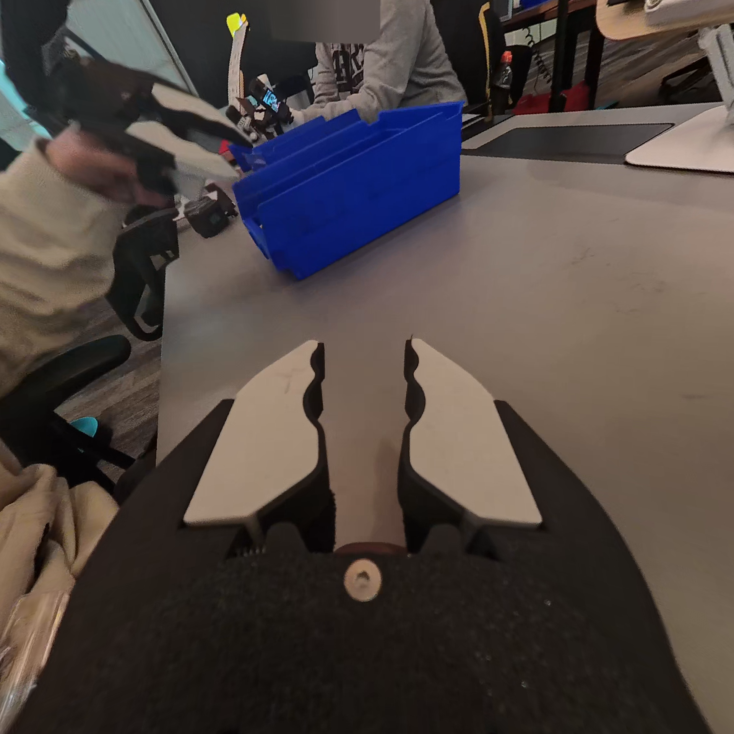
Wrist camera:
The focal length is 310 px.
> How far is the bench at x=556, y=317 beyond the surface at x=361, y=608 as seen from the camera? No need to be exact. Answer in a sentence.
How much farther the bench at x=556, y=317 is than the surface at x=361, y=608 from the camera: 19 cm.
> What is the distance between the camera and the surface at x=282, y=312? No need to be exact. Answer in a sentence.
The surface at x=282, y=312 sits 37 cm from the camera.
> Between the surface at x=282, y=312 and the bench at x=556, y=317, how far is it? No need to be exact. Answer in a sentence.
The distance of the bench at x=556, y=317 from the surface at x=282, y=312 is about 28 cm.
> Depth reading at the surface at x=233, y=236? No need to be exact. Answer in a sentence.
Along the camera's viewing axis, the surface at x=233, y=236 is 67 cm out.
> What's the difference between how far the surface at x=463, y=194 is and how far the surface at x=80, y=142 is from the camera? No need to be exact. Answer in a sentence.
Depth-wise, the surface at x=463, y=194 exceeds the surface at x=80, y=142 by 16 cm.
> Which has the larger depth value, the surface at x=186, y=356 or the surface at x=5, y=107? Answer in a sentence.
Comparing the surface at x=5, y=107 and the surface at x=186, y=356, the more distant object is the surface at x=5, y=107.
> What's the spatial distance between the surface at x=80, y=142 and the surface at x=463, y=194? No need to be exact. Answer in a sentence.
A string stretched from the surface at x=80, y=142 to the surface at x=463, y=194 would measure 43 cm.
